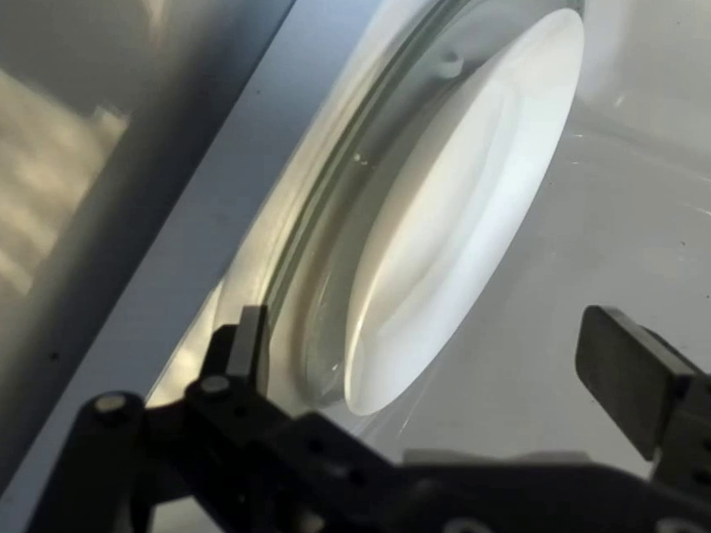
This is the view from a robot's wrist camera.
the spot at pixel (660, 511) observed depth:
3 inches
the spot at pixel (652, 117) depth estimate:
14 inches
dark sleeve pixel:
not in view
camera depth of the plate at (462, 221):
12 inches
